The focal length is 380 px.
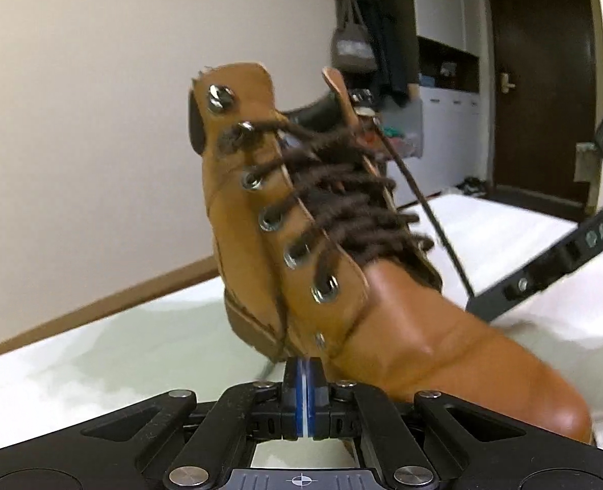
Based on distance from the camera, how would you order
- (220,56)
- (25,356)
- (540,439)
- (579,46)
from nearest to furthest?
(540,439) < (25,356) < (220,56) < (579,46)

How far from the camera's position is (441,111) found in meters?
2.482

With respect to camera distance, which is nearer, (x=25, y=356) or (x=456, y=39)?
(x=25, y=356)

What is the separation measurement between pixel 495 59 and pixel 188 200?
2884mm

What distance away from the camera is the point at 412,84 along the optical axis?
87.95 inches

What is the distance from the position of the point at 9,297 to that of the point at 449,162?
9.526 ft

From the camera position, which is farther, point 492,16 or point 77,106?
point 492,16

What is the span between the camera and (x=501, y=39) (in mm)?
2708

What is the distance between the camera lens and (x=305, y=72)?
203.4 centimetres

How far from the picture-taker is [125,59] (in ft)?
4.486

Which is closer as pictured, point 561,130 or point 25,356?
point 25,356

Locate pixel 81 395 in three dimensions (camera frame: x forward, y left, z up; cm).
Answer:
(22.3, 15.6, -10.3)

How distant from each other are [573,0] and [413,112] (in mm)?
1993

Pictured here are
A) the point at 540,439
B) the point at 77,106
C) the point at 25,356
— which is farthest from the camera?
the point at 77,106

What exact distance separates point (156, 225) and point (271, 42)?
43.96 inches

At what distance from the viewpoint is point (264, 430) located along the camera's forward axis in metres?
0.091

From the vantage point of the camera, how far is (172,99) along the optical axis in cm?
157.3

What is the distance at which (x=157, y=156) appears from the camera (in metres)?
1.611

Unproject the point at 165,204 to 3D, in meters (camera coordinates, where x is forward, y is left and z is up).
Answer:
(1.703, 0.629, 0.196)

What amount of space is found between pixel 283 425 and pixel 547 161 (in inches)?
139.08

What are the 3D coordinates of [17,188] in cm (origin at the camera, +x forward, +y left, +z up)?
(120.8, 112.8, 25.0)

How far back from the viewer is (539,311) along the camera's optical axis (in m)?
0.309

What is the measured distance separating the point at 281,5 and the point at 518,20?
2.237 meters
